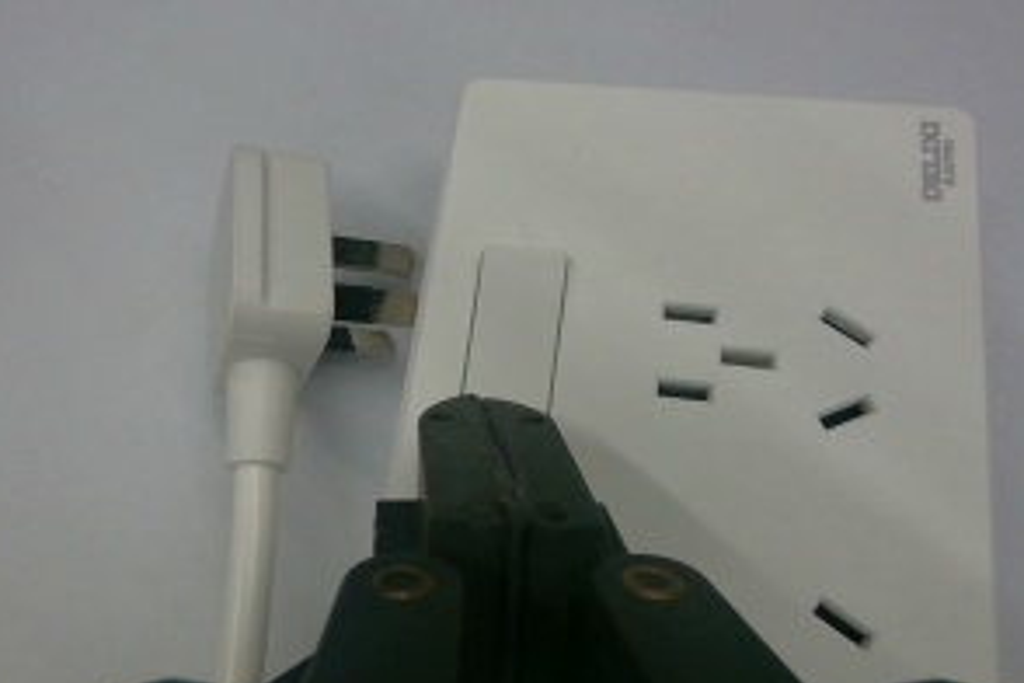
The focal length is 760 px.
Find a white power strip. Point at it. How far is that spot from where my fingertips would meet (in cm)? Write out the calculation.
Where the fingertips would meet: pixel (472, 475), depth ≈ 11.2 cm
White power strip: pixel (705, 270), depth ≈ 11.7 cm
Forward = object depth - fingertip depth = 11.7 - 11.2 = 0.5 cm
Right of the fingertips ≈ 3.7 cm
Down from the fingertips ≈ -3.1 cm
Distance = sqrt(forward^2 + right^2 + down^2) = sqrt(0.5^2 + 3.7^2 + (-3.1)^2) = 4.9 cm
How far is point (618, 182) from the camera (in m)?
0.123
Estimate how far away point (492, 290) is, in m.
0.120
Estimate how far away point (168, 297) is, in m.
0.157
